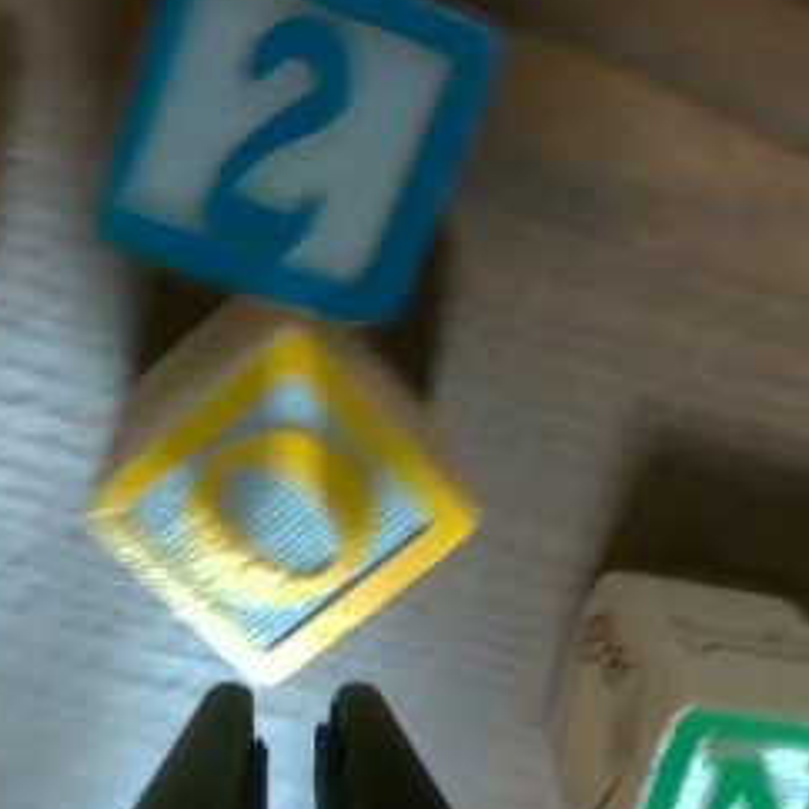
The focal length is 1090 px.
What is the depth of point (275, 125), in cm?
9.8
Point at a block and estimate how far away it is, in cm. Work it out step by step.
Location: (315, 78)
Endpoints: (139, 75), (446, 188)
Span in the image = √((446 − 139)² + (188 − 75)²) = 327 px
Physical span ≈ 3.0 cm
Depth = focal length × physical span / span in the image = 1090 × 3.0 / 327 = 10.0 cm
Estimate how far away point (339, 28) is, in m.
0.10
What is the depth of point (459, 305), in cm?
13.5
